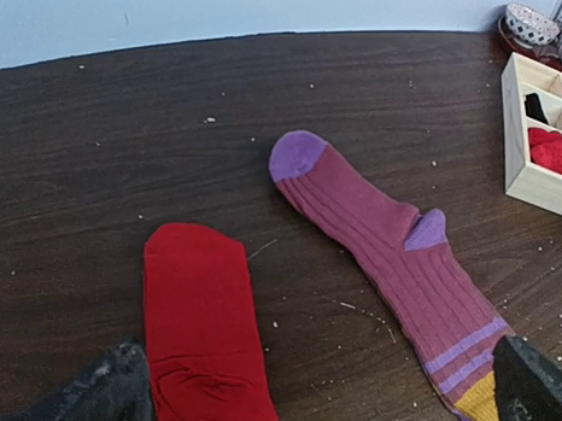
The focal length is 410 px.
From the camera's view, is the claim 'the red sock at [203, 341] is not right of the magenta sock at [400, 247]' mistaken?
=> no
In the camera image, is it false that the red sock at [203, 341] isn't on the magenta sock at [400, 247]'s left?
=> yes
